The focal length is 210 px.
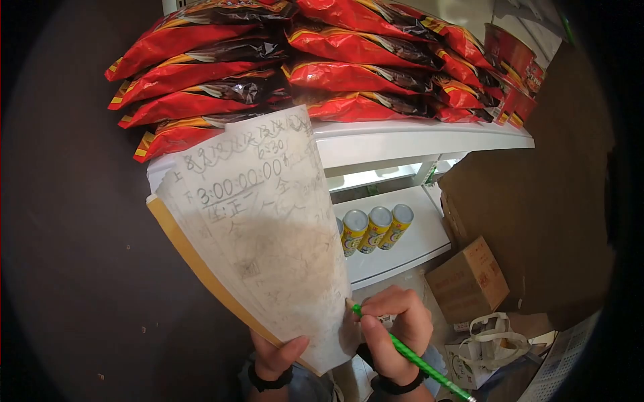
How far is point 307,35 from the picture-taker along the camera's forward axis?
12.7 cm

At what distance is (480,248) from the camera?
1.773 feet

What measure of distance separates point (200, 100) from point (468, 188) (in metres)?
0.888

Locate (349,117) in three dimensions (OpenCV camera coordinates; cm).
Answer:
(4.5, -8.6, 20.4)

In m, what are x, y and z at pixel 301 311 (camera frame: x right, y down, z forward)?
(-0.005, 0.086, 0.140)

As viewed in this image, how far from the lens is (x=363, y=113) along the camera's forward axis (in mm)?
202

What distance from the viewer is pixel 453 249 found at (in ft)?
2.441

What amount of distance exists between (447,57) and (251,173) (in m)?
0.244

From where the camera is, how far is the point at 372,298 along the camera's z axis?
154 mm

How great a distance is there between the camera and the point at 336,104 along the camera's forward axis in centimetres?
18.4

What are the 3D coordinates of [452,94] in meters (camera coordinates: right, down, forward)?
(0.174, -0.125, 0.178)

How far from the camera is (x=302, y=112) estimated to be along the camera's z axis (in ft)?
0.367

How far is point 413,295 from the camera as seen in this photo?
0.129 m

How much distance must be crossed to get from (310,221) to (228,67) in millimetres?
148

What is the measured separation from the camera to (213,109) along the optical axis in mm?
161

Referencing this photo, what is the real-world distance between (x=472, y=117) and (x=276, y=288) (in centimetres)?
36.2

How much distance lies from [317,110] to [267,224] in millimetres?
124
